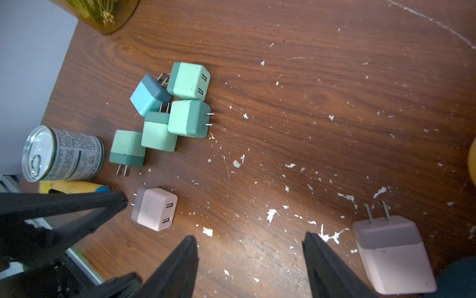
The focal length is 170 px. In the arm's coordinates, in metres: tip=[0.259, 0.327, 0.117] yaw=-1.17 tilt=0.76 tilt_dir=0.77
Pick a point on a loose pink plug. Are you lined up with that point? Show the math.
Loose pink plug: at (154, 212)
Where the gripper would land if lowered vertically: (275, 220)
Gap right in the picture: about -0.151 m
Gap up in the picture: about 0.003 m
Picture right, in the arm's axes = (cos(yaw), sin(yaw)) = (cos(-1.17), sin(-1.17)) = (0.390, -0.921)
Picture up, in the arm's axes = (-sin(yaw), cos(yaw)) = (0.921, 0.390)
Move = gap right * picture right + gap up * picture up = -0.151 * (0.390, -0.921) + 0.003 * (0.921, 0.390) = (-0.056, 0.140) m
Target = tip + move = (0.259, 0.327) + (-0.056, 0.140) = (0.203, 0.467) m
Distance to move = sqrt((-0.056)^2 + 0.140^2) = 0.151 m
Lined up (within 0.02 m)? 0.151 >= 0.02, so no
